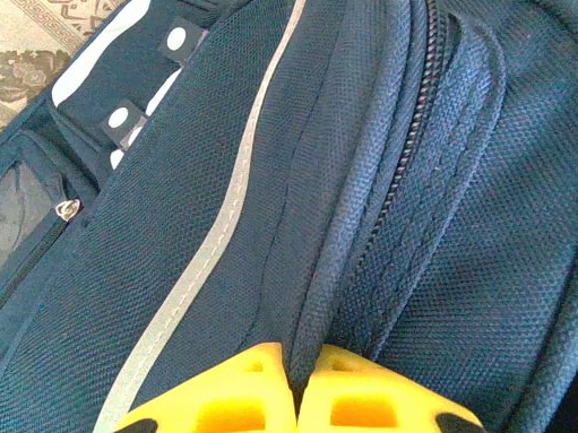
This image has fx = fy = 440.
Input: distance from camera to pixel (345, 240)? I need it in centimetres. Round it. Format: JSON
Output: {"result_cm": 8}
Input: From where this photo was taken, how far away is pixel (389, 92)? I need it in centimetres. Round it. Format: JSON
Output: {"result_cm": 8}
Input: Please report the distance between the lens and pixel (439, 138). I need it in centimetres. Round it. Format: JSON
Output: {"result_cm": 8}
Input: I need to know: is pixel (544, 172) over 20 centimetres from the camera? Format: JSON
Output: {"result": false}
